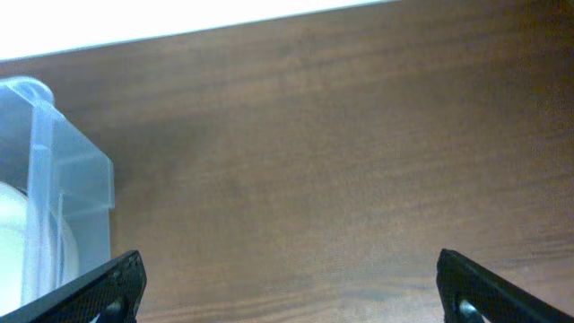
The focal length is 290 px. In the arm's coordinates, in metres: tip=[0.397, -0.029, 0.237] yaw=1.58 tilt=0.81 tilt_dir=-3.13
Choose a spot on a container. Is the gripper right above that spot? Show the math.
Container: at (56, 170)
Spot straight below the gripper: (284, 275)
Gap right in the picture ≈ -0.200 m
Gap up in the picture ≈ 0.082 m
Picture right, in the arm's axes = (cos(yaw), sin(yaw)) = (cos(1.58), sin(1.58)) = (-0.009, 1.000)
Picture up, in the arm's axes = (-sin(yaw), cos(yaw)) = (-1.000, -0.009)
Move = gap right · picture right + gap up · picture up = -0.200 · (-0.009, 1.000) + 0.082 · (-1.000, -0.009) = (-0.080, -0.201) m
Target = tip + move = (0.397, -0.029) + (-0.080, -0.201) = (0.317, -0.230) m
Length of the move = √((-0.080)² + (-0.201)²) = 0.216 m
Lined up (within 0.02 m)? 0.216 ≥ 0.02, so no
